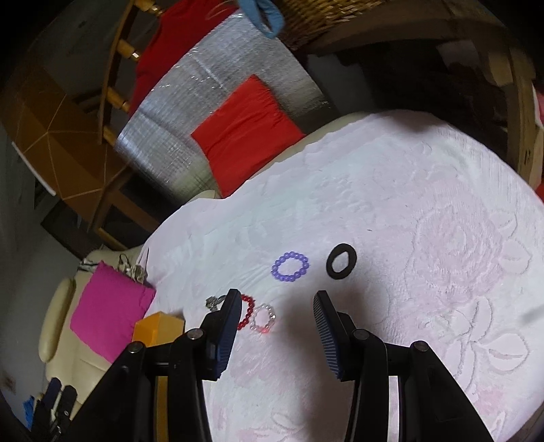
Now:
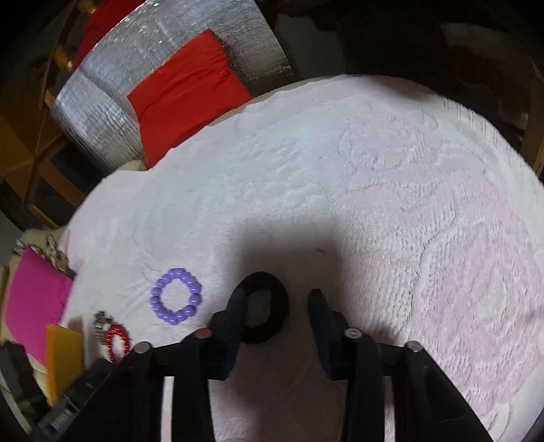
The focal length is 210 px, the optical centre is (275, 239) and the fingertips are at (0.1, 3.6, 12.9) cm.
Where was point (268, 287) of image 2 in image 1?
[346, 251]
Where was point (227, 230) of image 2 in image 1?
[318, 228]
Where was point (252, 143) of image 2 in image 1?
[320, 176]
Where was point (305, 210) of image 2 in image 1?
[359, 213]
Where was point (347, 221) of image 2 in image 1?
[380, 215]
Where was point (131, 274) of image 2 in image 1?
[243, 265]
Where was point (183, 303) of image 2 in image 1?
[297, 269]
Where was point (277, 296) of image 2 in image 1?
[351, 253]
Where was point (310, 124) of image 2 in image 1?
[356, 162]
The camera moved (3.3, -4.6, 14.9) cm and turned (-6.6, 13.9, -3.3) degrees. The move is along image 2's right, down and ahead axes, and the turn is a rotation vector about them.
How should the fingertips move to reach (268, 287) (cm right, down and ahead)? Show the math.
In image 1: (346, 251)
Lens distortion: small
Without the rotation = (346, 251) rotated by (6.6, -13.9, 3.3) degrees = (292, 229)
Disparity in y = 229 - 287 = -58 px
Pixels from centre = 229 - 239 = -10 px
Depth = (focal length · move down - pixels from centre · move ahead) / disparity = (210 · (-4.6) - (-10) · 14.9) / (-58) = (-966 - (-149)) / (-58) = -817 / (-58) = 14.1 cm
Right of the camera = (x - centre x) · depth / focal length = (268 - 275) · 14.1 / 210 = -0.5 cm
Down from the camera = (y - centre y) · depth / focal length = (287 - 239) · 14.1 / 210 = 3.2 cm
From the fingertips = (right, down, depth) - fingertips = (-0.5, 3.2, 14.1) - (0.1, 3.6, 12.9) = (-0.6, -0.4, 1.2) cm
Between the fingers? maybe
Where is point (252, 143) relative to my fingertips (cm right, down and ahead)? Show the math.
In image 1: (320, 176)
Lens distortion: too large to triangulate
Depth ≈ 24.9 cm
Right of the camera ≈ -3.0 cm
Down from the camera ≈ -12.5 cm
From the fingertips = (right, down, depth) - fingertips = (-3.0, -12.5, 24.9) - (0.1, 3.6, 12.9) = (-3.1, -16.1, 12.0) cm
Between the fingers? no
